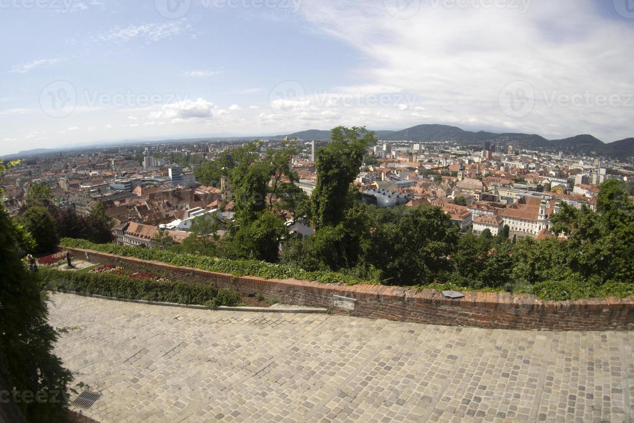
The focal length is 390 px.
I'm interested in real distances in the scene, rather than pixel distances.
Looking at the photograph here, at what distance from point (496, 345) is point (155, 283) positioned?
22.6 ft

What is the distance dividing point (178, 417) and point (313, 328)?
2.54 meters

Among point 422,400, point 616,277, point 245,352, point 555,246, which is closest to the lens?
point 422,400

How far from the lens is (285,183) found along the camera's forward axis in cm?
1395

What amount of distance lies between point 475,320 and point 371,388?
2.16 meters

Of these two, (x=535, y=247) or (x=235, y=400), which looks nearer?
(x=235, y=400)

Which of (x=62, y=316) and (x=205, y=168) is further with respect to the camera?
(x=205, y=168)

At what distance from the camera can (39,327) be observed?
412 cm

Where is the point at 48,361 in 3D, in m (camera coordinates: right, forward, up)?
(-2.80, 4.05, -1.57)

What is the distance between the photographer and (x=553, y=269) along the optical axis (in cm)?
912

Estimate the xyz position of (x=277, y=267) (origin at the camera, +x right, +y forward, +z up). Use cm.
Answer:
(-84, 820, -118)

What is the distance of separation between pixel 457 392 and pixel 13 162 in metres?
5.60

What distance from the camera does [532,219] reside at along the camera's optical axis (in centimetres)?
6297

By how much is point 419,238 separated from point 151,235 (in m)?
33.5

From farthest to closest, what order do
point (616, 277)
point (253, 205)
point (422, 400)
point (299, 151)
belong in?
point (299, 151) → point (253, 205) → point (616, 277) → point (422, 400)

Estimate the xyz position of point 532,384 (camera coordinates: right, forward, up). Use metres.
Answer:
(2.53, 4.54, -2.02)

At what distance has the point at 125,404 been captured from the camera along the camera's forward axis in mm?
4809

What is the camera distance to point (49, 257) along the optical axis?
45.8 feet

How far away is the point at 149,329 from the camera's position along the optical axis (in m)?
6.91

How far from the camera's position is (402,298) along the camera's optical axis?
6.38 m

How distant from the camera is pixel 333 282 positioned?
24.1ft

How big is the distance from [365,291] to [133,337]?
404cm

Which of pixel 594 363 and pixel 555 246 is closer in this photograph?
pixel 594 363
